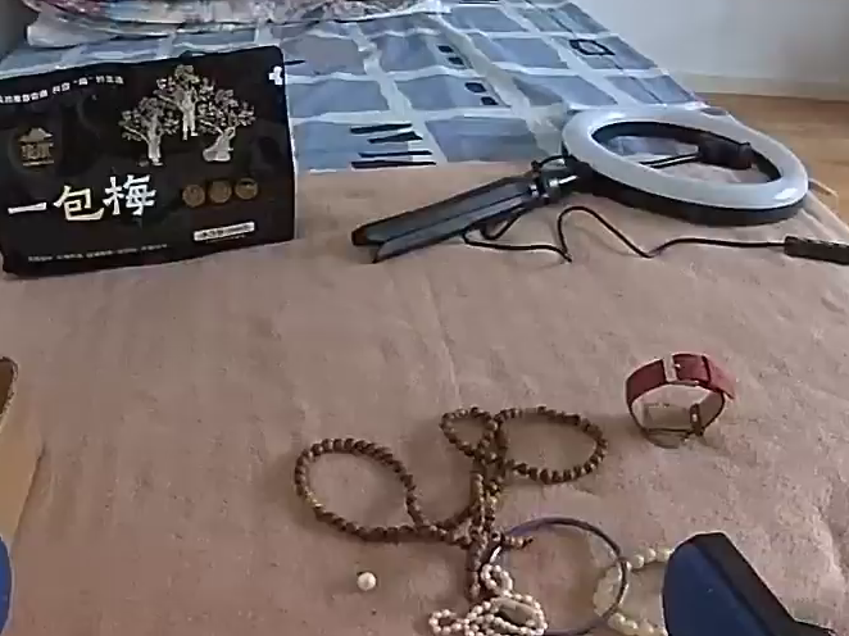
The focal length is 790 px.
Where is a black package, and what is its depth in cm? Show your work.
Pixel: (108, 162)
Edge pixels: (125, 62), (143, 262)
Span in the image = sqrt((143 - 125)**2 + (262 - 62)**2) = 201 px
Physical span ~ 15.1 cm
Distance from the camera = focal length * physical span / span in the image = 790 * 15.1 / 201 = 59.3 cm
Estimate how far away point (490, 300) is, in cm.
54.5
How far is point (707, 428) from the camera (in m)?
0.426
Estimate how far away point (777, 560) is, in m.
0.345
